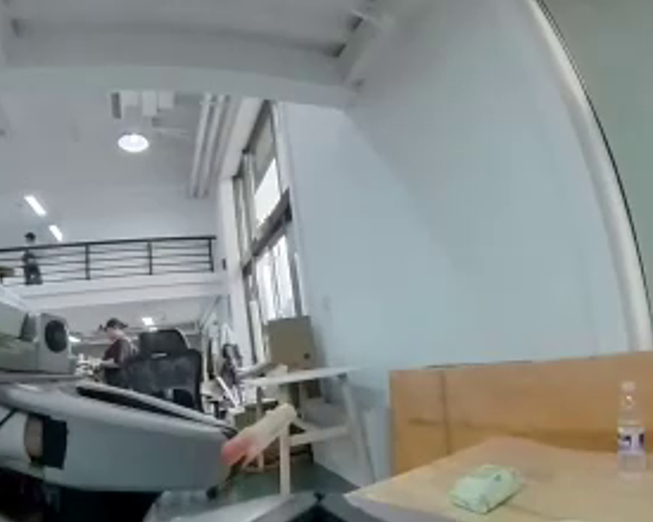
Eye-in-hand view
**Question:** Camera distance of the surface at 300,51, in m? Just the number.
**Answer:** 2.213

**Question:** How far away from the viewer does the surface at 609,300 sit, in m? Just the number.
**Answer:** 0.913

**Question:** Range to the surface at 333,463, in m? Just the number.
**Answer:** 2.282

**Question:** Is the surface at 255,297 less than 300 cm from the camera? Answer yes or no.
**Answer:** No

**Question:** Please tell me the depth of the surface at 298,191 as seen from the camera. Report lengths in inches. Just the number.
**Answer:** 131.6

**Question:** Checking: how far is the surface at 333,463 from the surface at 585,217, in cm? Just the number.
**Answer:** 218.5

